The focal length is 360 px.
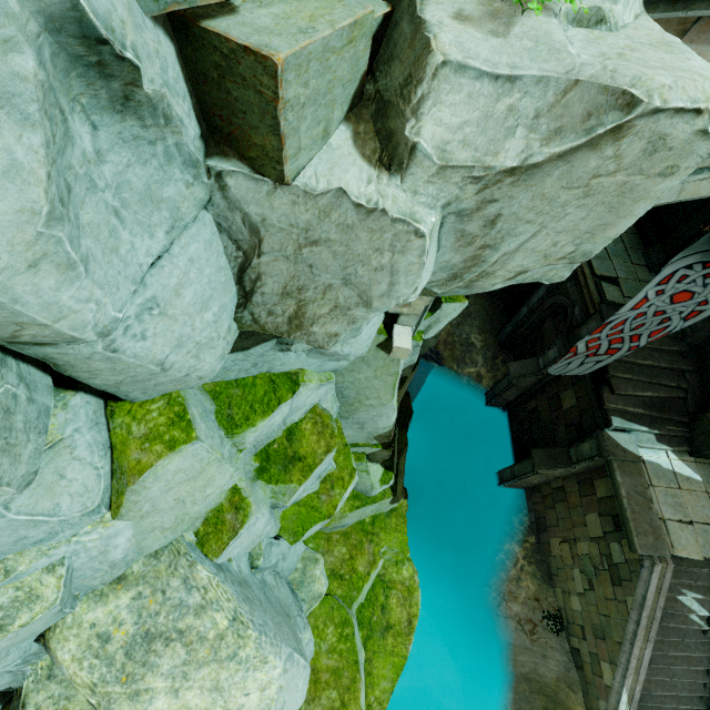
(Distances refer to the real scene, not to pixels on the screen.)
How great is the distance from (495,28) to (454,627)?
589 inches

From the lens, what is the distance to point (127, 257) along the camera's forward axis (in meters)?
2.13

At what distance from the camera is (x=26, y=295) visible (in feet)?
5.02

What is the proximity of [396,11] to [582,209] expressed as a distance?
82.2 inches

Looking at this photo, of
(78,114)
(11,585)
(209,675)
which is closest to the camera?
(78,114)

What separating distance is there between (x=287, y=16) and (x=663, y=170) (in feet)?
8.25

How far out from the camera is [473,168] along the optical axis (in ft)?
7.69

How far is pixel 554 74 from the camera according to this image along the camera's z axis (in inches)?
84.3

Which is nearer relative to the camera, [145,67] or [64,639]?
[145,67]

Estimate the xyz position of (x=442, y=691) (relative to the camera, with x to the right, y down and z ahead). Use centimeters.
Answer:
(273, 1055, 1112)

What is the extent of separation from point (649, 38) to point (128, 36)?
3.42 metres

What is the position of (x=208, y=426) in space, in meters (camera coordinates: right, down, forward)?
(-1.88, 0.92, 4.55)

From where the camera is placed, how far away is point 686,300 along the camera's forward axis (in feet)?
21.8

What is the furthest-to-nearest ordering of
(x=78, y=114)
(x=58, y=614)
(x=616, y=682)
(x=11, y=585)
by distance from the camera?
1. (x=616, y=682)
2. (x=58, y=614)
3. (x=11, y=585)
4. (x=78, y=114)

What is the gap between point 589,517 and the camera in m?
10.6

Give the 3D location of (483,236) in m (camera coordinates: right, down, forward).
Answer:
(1.02, -0.94, 2.82)

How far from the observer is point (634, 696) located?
8.99 metres

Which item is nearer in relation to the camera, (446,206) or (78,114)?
(78,114)

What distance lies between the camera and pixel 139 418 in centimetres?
404

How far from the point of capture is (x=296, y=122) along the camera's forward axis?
6.97ft

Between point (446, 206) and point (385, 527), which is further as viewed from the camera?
point (385, 527)

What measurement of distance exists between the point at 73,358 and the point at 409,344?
5.15m

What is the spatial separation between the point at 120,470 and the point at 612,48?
576 cm
